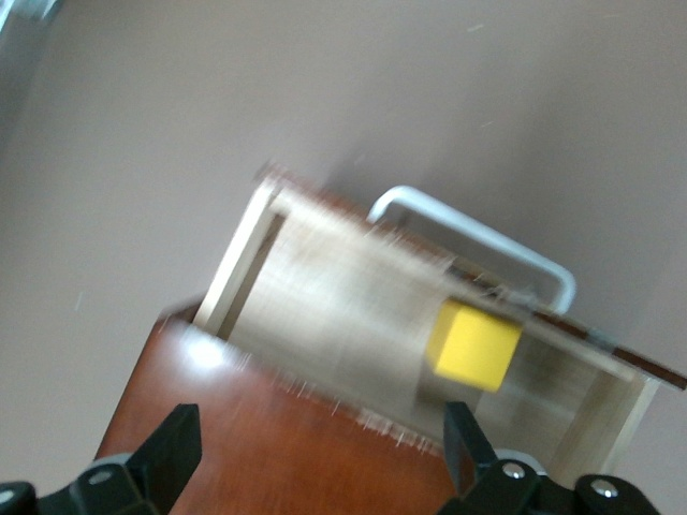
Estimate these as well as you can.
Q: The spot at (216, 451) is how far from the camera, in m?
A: about 0.265 meters
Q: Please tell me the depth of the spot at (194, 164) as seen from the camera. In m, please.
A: about 0.456 meters
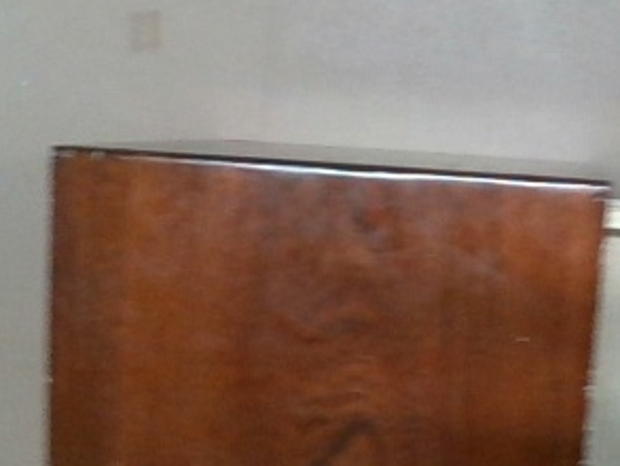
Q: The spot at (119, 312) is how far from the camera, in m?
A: about 0.400 meters
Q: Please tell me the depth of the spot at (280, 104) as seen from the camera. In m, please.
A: about 0.584 meters
